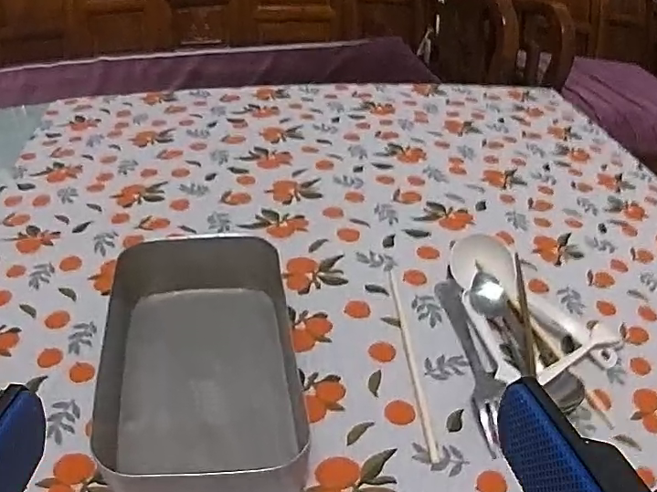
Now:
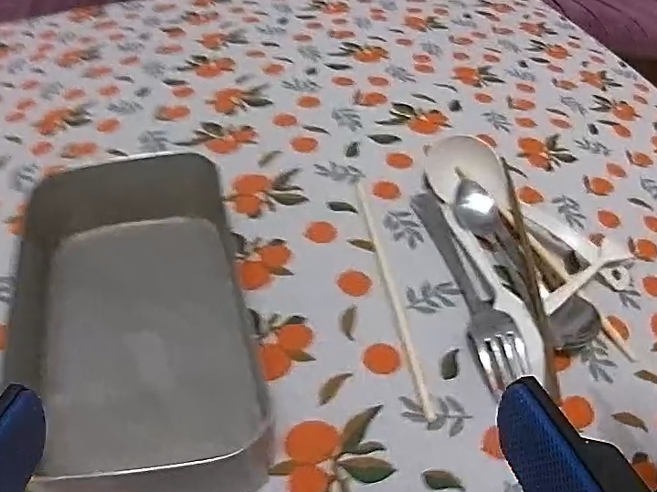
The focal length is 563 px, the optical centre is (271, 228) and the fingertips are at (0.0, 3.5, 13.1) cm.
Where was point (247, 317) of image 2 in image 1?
[294, 374]
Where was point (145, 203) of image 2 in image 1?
[214, 275]
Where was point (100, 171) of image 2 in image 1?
[177, 245]
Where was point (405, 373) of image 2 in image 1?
[417, 425]
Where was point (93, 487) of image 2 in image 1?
[153, 491]
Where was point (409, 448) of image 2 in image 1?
[416, 483]
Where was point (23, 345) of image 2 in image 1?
[106, 382]
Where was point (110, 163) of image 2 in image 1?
[185, 239]
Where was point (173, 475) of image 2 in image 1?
[218, 482]
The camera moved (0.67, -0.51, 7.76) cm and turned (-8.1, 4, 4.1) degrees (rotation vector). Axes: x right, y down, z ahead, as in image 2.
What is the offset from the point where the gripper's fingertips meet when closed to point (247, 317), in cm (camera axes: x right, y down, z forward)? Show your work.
Match in image 1: (294, 374)
Lens distortion: too large to triangulate
Depth by eye ~ 29.5 cm
Right of the camera = (x - centre x) * depth / focal length = (247 - 271) * 29.5 / 563 = -1.3 cm
Down from the camera = (y - centre y) * depth / focal length = (317 - 228) * 29.5 / 563 = 4.7 cm
From the fingertips = (right, down, depth) - fingertips = (-1.3, 4.7, 29.5) - (0.0, 3.5, 13.1) = (-1.3, 1.2, 16.4) cm
Would the fingertips close on that exact spot? no
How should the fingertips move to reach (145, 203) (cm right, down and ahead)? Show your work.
Match in image 1: (214, 275)
Lens distortion: small
Without the rotation = (214, 275) rotated by (8.1, -4, -4.1) degrees = (175, 201)
Parallax in x = 175 - 145 = 30 px
Pixels from centre = 175 - 271 = -96 px
Depth = (focal length * move right - pixels from centre * move ahead) / parallax = (563 * 0.67 - (-96) * 7.76) / 30 = (377.21 - (-744.96)) / 30 = 1122.17 / 30 = 37.4 cm
Right of the camera ~ -8.5 cm
Down from the camera ~ -1.7 cm
From the fingertips = (right, down, depth) - fingertips = (-8.5, -1.7, 37.4) - (0.0, 3.5, 13.1) = (-8.5, -5.2, 24.3) cm
Would the fingertips close on that exact spot? no
